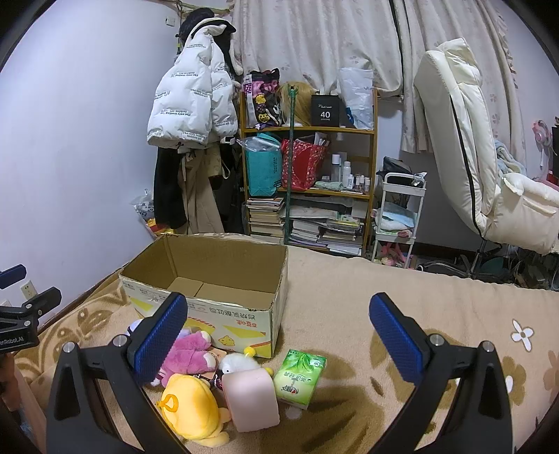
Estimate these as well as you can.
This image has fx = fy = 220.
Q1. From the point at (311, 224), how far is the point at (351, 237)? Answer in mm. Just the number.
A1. 240

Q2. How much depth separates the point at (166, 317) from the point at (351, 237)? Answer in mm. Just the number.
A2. 1067

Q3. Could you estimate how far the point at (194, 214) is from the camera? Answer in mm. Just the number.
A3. 1198

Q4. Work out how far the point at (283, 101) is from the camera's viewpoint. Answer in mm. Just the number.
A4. 992

